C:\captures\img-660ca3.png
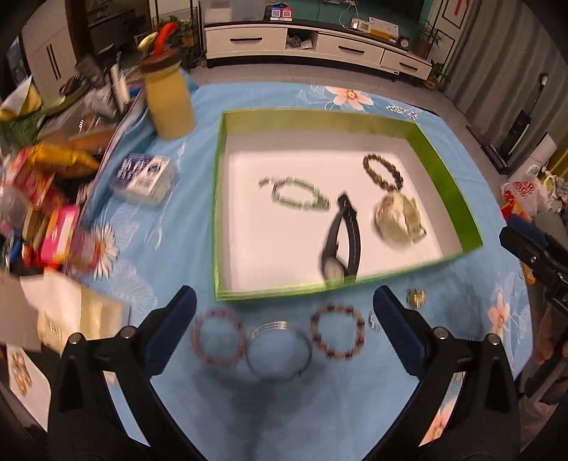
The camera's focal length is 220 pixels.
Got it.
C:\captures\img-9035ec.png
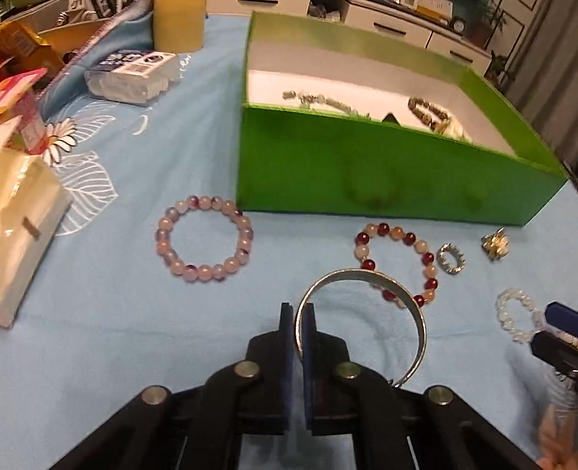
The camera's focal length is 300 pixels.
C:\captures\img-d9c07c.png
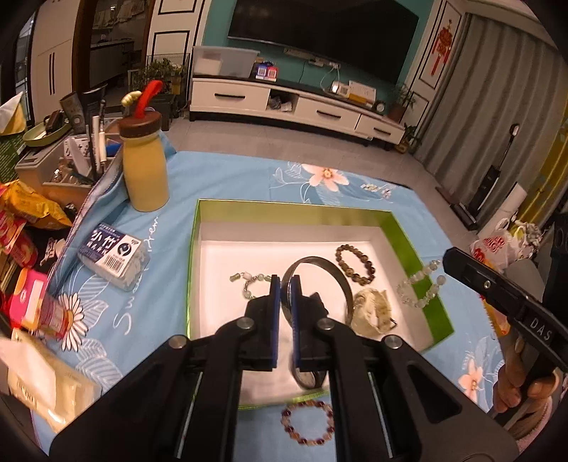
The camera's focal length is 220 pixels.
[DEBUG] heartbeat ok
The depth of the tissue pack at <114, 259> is 0.187 metres.
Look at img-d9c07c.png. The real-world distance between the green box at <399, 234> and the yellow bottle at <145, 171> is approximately 0.368 metres.
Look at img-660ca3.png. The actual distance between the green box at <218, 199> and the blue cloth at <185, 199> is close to 0.097 metres.
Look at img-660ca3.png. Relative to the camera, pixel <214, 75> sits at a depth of 1.273 metres.
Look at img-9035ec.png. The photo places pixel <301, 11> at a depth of 1.378 metres.
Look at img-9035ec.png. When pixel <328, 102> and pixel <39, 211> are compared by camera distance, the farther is pixel <328, 102>.
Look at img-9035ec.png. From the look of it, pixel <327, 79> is 0.304 metres from the camera.
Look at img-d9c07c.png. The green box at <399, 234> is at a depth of 0.286 metres.
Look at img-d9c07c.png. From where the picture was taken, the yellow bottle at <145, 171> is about 0.245 metres away.
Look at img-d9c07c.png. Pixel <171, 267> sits 0.237 metres from the camera.
